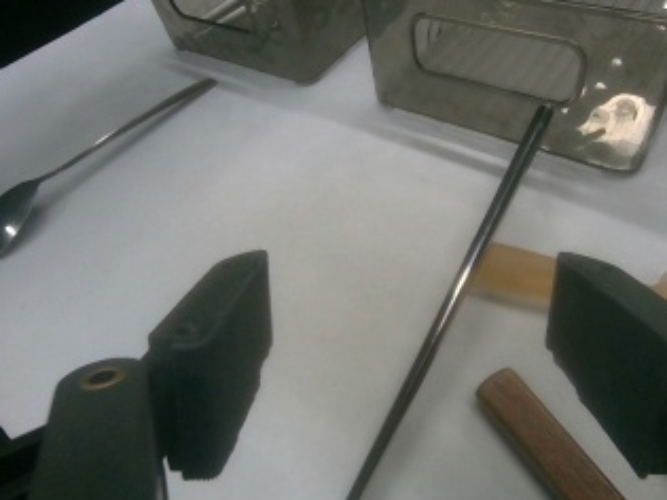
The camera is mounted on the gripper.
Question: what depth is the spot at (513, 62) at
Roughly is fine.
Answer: 20 cm

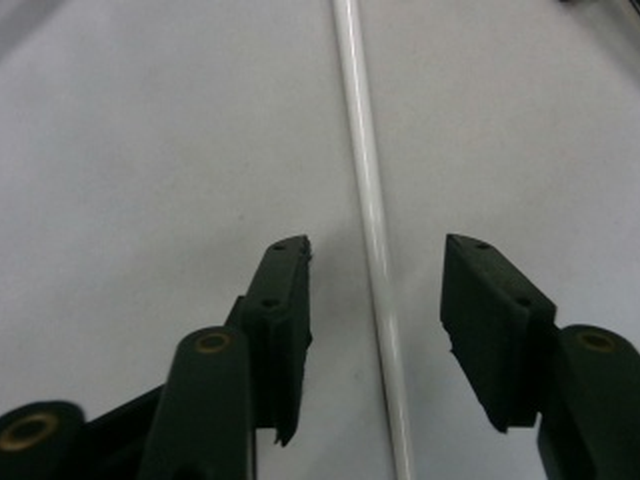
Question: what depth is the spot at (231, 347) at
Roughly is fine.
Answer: 7 cm

